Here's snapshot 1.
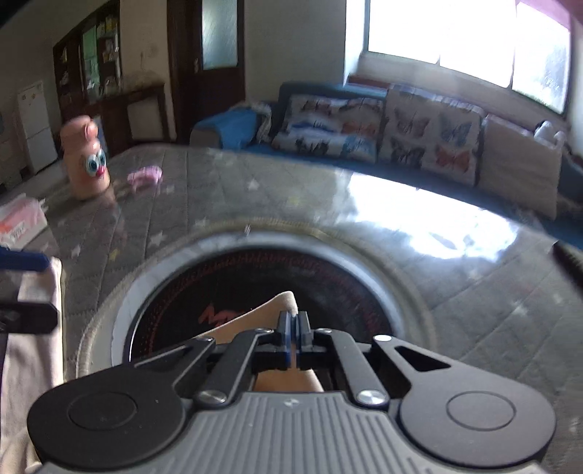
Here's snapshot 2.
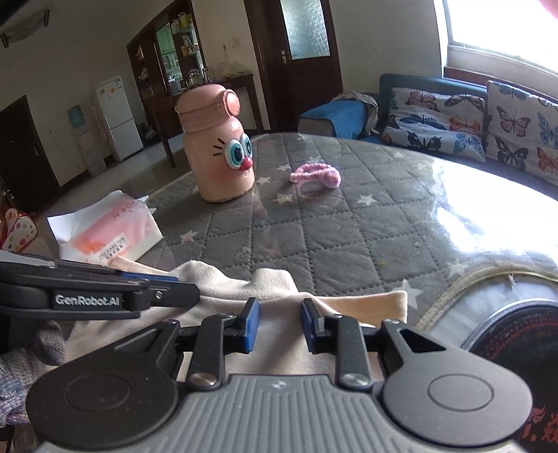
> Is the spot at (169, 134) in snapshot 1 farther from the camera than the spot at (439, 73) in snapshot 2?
Yes
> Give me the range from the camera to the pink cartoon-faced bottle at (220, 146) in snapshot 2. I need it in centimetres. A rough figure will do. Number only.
29
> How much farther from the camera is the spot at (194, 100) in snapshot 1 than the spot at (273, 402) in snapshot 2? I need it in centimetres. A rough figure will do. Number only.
228
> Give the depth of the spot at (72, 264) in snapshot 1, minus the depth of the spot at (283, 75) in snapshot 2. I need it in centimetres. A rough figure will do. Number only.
-200
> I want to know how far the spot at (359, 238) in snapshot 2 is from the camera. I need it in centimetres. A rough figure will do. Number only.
24
